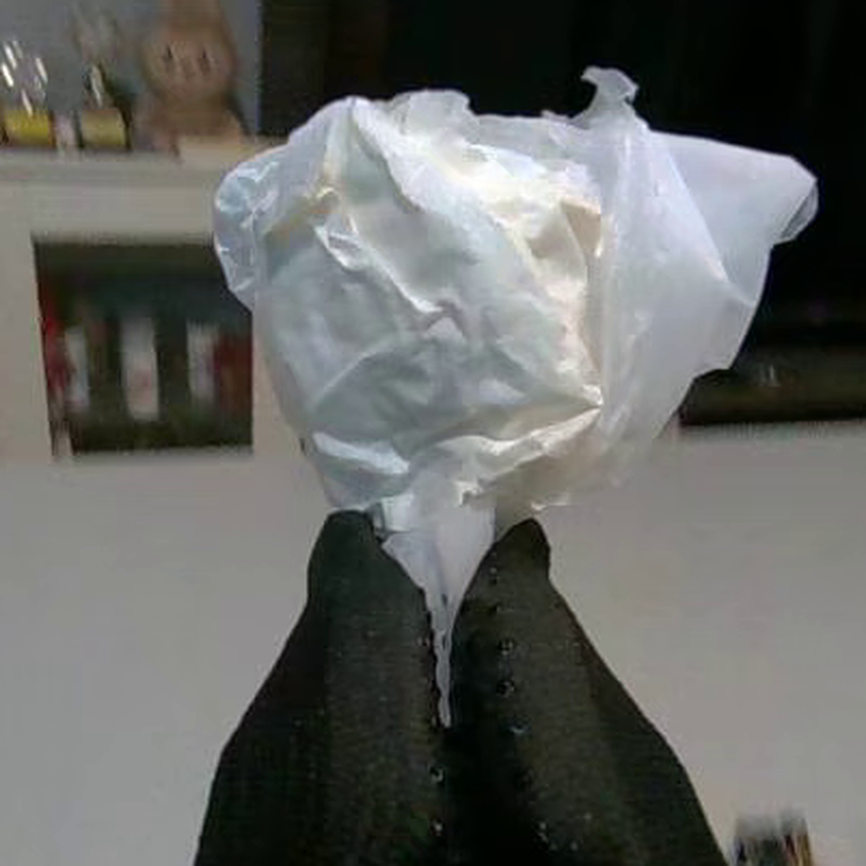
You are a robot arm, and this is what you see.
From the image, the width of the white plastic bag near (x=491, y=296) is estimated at 5.0 centimetres.
